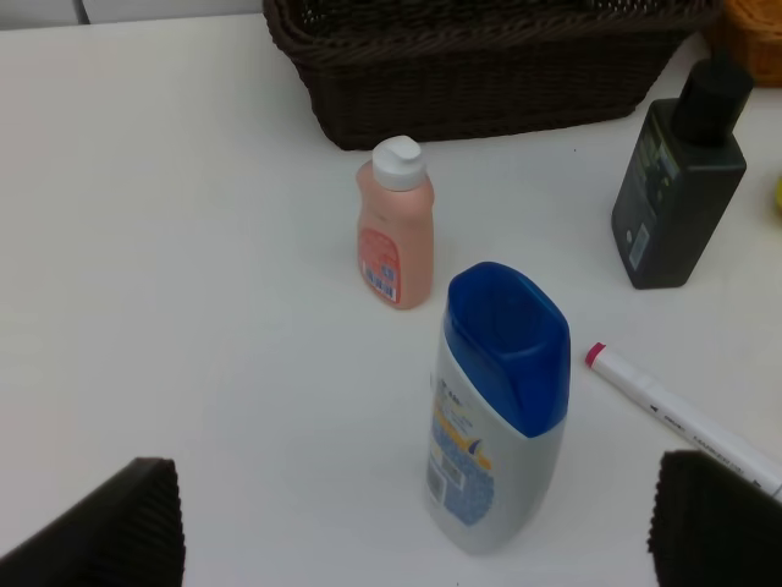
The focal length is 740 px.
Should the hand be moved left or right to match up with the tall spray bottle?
right
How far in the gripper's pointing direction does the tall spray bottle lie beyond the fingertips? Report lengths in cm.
about 12.4 cm
